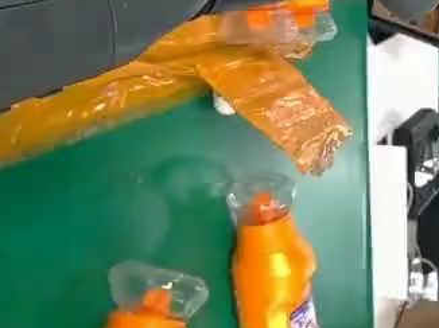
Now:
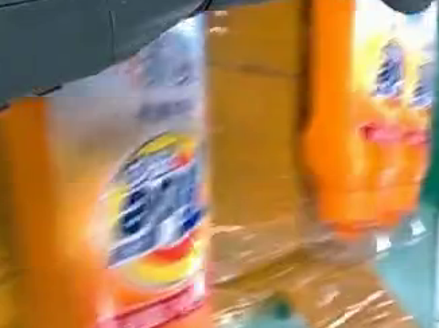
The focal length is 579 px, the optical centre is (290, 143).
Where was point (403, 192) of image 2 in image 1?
out of view
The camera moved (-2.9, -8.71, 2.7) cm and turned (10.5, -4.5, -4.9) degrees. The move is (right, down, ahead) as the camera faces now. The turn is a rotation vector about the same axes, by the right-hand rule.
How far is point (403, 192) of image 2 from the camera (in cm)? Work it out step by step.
Match in image 1: out of view, so can't triangulate
Depth by eye ~ 50.1 cm
